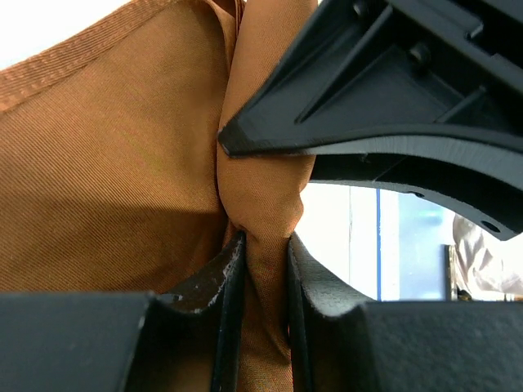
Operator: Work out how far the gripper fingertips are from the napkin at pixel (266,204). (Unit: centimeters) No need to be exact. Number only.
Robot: 3
